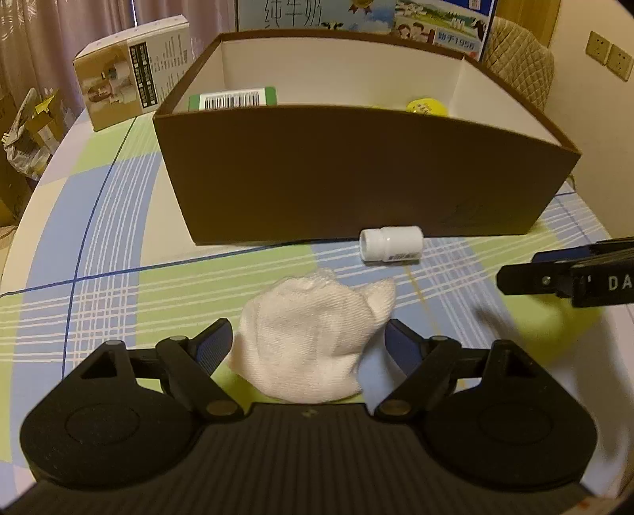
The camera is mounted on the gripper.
need distance pixel column 241, row 267 to pixel column 459, row 94
I need it in inches.
15.3
distance from pixel column 141, row 58 to pixel column 413, row 213 in inches?
16.1
How far is pixel column 359, row 232 from me, looking through this camera in inches?
9.3
Compute the depth of pixel column 459, row 94 in camera coordinates. I need it in inches.
13.8
distance camera pixel column 241, row 267
I need it in inches.
8.9
How much distance separates the camera from pixel column 141, row 58 in inches?
11.9
Quick one: depth of pixel column 239, row 229 in inches?
8.7
